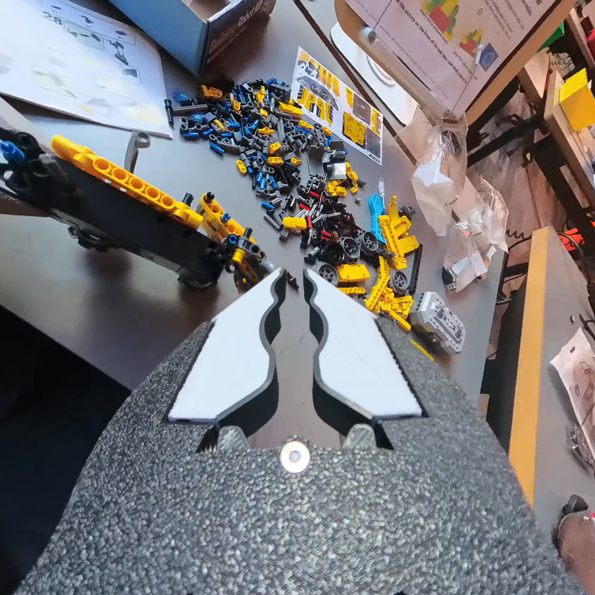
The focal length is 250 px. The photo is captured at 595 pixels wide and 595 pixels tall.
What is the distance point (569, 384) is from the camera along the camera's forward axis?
40.5 cm

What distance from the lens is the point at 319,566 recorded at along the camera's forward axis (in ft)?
0.127

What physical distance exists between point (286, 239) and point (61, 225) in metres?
0.207

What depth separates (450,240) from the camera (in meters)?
0.467

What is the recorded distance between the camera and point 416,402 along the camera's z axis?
0.067m

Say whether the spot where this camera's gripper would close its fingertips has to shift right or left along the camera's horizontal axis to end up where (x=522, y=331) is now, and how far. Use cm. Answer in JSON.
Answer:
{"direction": "right", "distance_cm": 42.0}

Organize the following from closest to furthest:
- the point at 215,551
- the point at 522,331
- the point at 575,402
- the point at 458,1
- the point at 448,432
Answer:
1. the point at 215,551
2. the point at 448,432
3. the point at 458,1
4. the point at 575,402
5. the point at 522,331

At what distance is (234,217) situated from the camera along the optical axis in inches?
11.04

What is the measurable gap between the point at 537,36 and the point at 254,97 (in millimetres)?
484

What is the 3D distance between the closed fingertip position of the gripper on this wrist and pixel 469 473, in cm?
11.8

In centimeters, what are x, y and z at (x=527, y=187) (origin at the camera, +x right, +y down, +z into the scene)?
(274.2, -130.4, 297.0)

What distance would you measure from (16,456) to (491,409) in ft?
2.141

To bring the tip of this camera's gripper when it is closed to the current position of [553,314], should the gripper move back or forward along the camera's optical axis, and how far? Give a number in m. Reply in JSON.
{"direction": "forward", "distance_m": 0.329}

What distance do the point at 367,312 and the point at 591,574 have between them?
53.0cm

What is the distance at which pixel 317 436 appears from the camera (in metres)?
0.273

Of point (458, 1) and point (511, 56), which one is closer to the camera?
point (458, 1)

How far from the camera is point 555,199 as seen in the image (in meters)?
3.491

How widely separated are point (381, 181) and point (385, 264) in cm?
15.7

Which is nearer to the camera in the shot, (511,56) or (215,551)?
(215,551)

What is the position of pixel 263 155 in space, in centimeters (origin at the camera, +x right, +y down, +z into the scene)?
(-4.3, -18.0, 31.5)

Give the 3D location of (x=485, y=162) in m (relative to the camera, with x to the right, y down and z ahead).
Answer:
(1.867, -1.344, 2.480)

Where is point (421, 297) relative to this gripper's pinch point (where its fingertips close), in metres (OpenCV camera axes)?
(0.193, 0.014, 0.235)

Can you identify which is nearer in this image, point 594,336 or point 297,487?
point 297,487

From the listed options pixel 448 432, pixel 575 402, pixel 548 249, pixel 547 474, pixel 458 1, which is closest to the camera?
pixel 448 432

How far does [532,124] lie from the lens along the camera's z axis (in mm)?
1432

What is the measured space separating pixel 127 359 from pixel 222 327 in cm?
16.2

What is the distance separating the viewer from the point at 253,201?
0.298 meters
